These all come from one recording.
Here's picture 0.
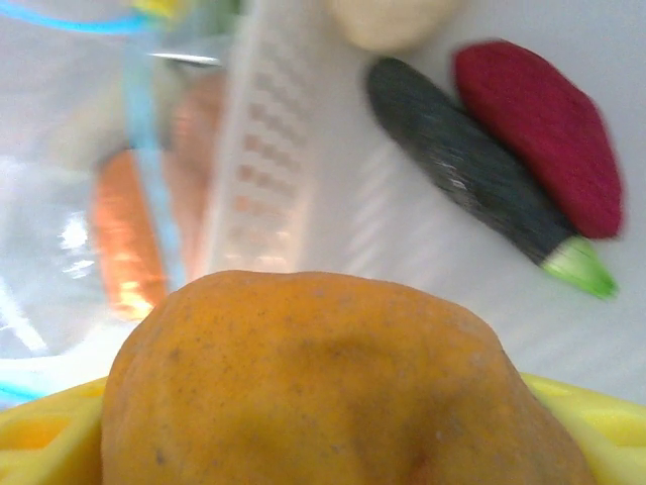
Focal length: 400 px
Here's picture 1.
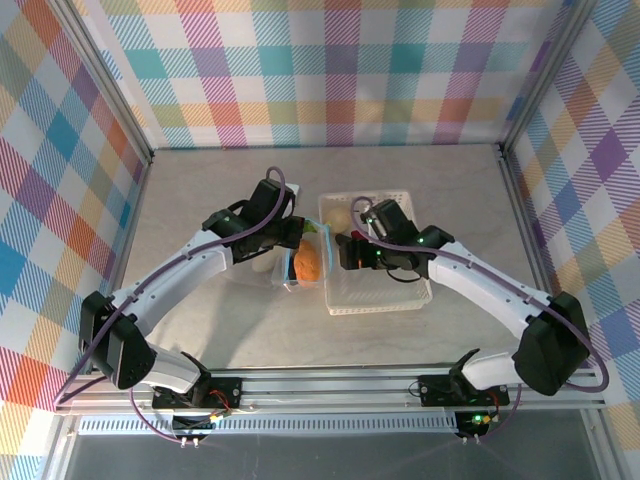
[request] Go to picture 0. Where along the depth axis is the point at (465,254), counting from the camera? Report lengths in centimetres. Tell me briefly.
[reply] Roughly 21.6 cm from the viewpoint.
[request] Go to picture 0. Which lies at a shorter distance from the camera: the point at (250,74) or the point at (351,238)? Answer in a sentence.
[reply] That would be the point at (250,74).
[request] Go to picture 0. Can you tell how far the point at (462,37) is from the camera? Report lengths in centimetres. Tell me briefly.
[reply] 22.3 cm.
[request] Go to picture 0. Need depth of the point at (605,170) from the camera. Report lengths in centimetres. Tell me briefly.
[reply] Somewhere near 17.1 cm.
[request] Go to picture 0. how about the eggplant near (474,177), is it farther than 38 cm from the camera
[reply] No.
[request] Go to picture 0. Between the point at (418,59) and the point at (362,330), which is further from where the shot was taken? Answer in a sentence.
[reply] The point at (418,59) is the more distant one.
